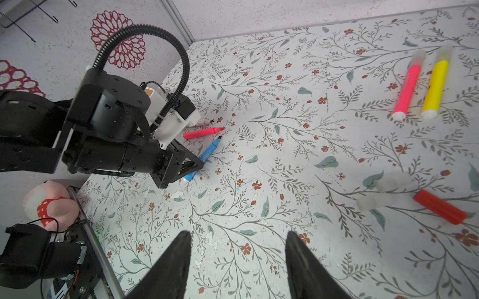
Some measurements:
Would sliding the pink pen at (411, 78) leftward in the image start closing the horizontal gap to the blue pen at (212, 147)?
a. yes b. no

a.

To have a horizontal scan of the image reach the blue pen at (212, 147) before the red cap at (433, 202), should it begin at the right or left edge?
a. right b. left

b.

A shout from the camera bounces off each object. Which of the red cap at (433, 202) or the blue pen at (212, 147) sends its echo back quicker?
a. the red cap b. the blue pen

a.

Someone who gets it right says the pink pen at (411, 78) is on which side of the gripper in the camera view, right or left?
a. right b. left

a.

Scanning the photo from top to bottom, do you reach the pink pen at (411, 78) before the blue pen at (212, 147)?
a. yes b. no

a.

If someone accidentally deleted half the image and the red cap at (433, 202) survived, which half went, right or left?
a. right b. left

b.

